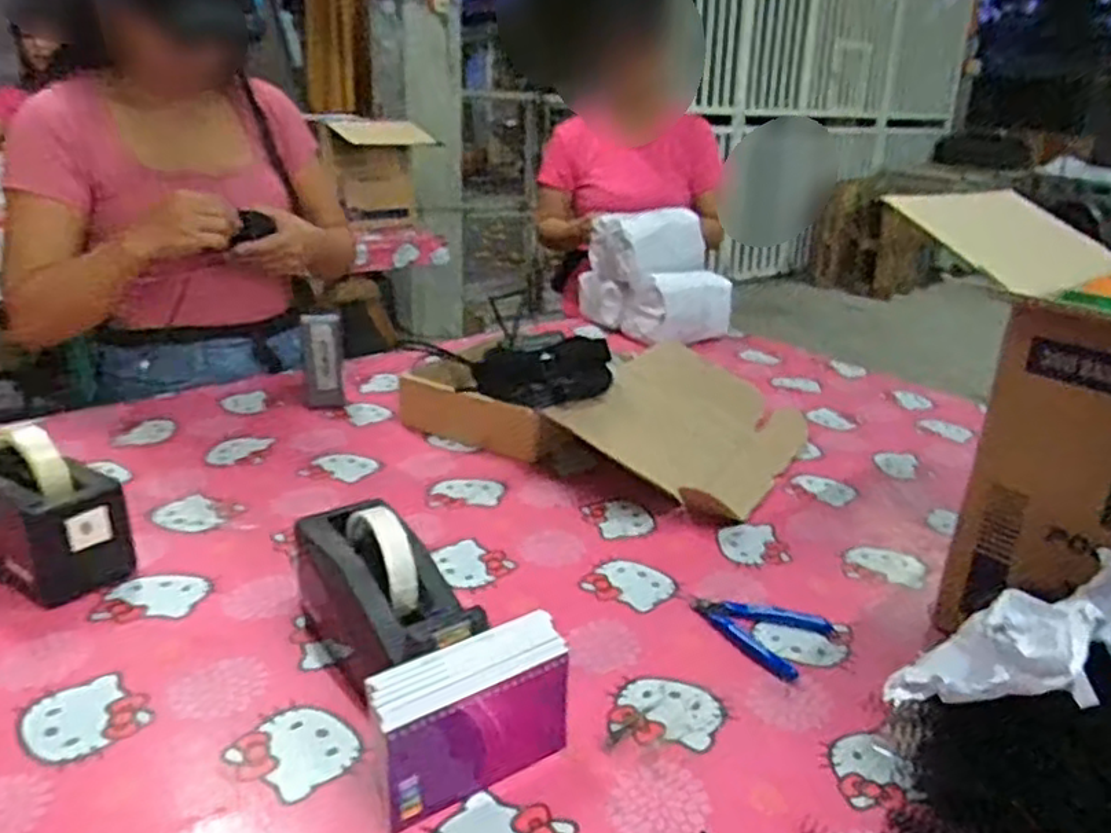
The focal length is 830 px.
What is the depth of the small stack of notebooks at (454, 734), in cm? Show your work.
Endpoints: (383, 750), (568, 675)
Physical span ≈ 13.0 cm
Span in the image = √((568 − 383)² + (750 − 675)²) = 200 px
Depth = focal length × physical span ÷ span in the image = 830 × 13.0 ÷ 200 = 54.0 cm
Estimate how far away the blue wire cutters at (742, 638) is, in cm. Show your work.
Endpoints: (694, 602), (798, 676)
Physical span ≈ 11.1 cm
Span in the image = √((798 − 694)² + (676 − 602)²) = 128 px
Depth = focal length × physical span ÷ span in the image = 830 × 11.1 ÷ 128 = 72.0 cm
